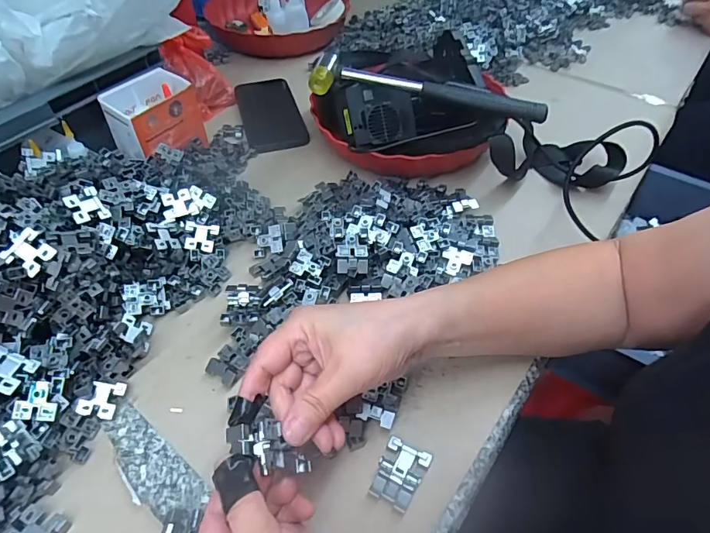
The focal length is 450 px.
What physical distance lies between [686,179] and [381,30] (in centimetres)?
58.5

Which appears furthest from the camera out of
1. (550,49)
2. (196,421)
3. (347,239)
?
(550,49)

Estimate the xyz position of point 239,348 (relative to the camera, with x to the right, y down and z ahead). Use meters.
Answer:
(-0.098, 0.069, 0.371)

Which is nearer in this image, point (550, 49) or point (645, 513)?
point (645, 513)

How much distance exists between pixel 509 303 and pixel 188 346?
0.871ft

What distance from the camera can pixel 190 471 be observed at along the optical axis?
319mm

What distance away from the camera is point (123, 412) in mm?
344

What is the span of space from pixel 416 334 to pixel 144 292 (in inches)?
10.13

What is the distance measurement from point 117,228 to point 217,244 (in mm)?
91

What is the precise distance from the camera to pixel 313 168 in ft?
1.868

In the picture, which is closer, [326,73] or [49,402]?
[49,402]

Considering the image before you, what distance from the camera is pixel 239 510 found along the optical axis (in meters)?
0.221

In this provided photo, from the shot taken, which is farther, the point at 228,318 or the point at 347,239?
the point at 347,239

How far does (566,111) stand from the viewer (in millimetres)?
681

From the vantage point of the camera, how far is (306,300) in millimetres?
398

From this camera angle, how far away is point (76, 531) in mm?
290

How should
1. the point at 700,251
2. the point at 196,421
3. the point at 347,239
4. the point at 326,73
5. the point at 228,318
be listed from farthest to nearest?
the point at 326,73 > the point at 347,239 > the point at 228,318 > the point at 196,421 > the point at 700,251

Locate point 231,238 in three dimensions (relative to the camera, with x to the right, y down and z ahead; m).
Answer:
(-0.129, -0.028, 0.456)

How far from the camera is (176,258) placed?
0.420m

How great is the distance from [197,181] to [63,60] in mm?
166

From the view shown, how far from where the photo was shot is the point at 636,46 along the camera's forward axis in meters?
0.815

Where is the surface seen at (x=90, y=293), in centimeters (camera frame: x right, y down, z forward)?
(-22.4, 2.3, 36.7)

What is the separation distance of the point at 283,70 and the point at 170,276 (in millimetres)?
460
